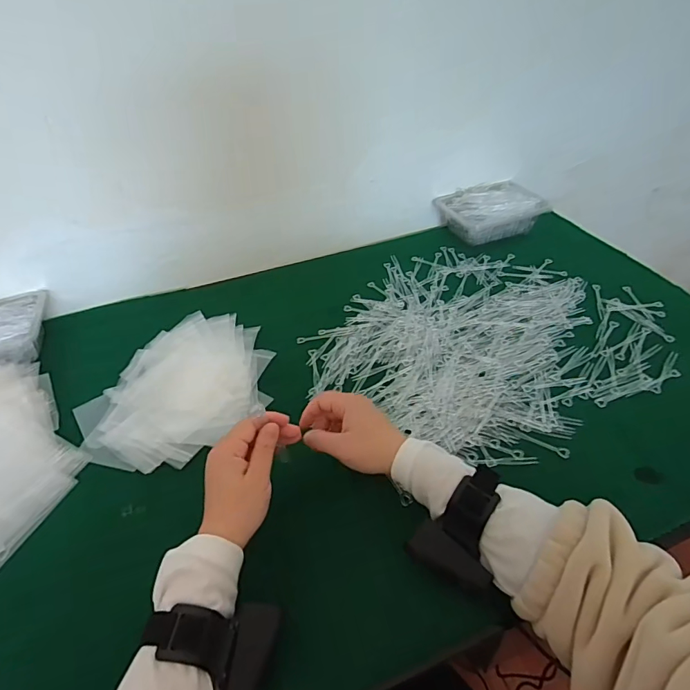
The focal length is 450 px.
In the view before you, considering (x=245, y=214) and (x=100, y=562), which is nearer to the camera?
(x=100, y=562)

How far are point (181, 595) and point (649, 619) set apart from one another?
32.5cm

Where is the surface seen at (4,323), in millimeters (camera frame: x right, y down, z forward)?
(-456, -29, 625)

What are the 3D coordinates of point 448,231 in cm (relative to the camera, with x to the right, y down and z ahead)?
(19.4, -21.2, 82.8)

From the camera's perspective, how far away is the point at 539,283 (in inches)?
27.19

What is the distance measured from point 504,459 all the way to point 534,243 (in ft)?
1.461

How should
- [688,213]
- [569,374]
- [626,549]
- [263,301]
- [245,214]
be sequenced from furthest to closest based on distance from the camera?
[688,213] > [245,214] > [263,301] > [569,374] > [626,549]

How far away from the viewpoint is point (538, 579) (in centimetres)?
34.3

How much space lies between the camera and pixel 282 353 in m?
0.615

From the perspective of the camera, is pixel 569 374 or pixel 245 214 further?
pixel 245 214

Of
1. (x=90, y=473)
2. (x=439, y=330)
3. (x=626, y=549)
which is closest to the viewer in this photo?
(x=626, y=549)

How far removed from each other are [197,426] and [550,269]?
0.580 metres

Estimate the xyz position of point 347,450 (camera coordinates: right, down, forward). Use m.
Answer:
(0.003, 0.100, 0.433)

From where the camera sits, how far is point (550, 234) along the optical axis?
2.549 ft

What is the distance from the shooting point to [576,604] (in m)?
0.321

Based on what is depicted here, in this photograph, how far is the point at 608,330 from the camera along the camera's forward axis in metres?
0.607

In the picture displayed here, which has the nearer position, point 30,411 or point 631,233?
point 30,411

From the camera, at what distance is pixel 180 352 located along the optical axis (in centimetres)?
60.5

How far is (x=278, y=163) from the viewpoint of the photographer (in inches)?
30.12

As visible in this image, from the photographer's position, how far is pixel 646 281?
67.1cm

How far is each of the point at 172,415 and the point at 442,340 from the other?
35.4 cm

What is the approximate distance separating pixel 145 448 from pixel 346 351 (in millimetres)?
266

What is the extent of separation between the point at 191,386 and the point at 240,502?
8.54 inches
